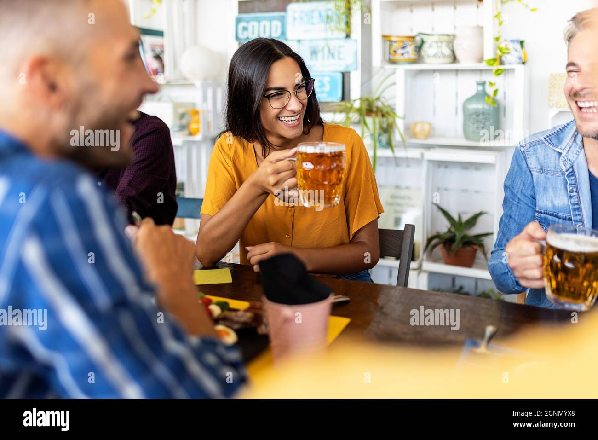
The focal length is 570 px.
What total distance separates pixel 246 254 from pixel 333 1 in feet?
7.19

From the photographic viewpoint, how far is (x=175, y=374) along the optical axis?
0.75 m

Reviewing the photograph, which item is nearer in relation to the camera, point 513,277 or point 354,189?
point 513,277

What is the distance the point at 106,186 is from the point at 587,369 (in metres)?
1.95

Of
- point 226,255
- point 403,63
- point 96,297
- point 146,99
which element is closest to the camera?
point 96,297

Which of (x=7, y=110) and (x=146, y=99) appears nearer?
(x=7, y=110)

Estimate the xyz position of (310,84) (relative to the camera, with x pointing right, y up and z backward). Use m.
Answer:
(0.04, 0.52, -2.20)

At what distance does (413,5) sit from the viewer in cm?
369

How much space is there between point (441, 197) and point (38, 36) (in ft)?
11.1

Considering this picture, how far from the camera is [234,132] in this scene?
2.29 meters

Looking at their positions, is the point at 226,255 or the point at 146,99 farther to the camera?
the point at 146,99

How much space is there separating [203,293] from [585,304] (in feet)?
3.06

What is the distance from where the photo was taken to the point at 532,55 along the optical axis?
3480 millimetres

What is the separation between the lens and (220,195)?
2166 millimetres

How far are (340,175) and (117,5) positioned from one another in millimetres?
1012

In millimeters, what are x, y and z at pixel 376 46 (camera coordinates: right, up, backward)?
(472, 1064, -3518)

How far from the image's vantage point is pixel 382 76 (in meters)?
3.87

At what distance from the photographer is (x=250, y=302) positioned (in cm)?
153

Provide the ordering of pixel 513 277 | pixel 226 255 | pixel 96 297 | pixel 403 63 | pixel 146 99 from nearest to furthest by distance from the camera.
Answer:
pixel 96 297, pixel 513 277, pixel 226 255, pixel 403 63, pixel 146 99

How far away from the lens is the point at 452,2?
3572 millimetres

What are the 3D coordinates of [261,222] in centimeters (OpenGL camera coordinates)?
(-14, -1, -223)

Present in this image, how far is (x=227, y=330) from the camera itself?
1.26 meters

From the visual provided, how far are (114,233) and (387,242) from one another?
158 centimetres
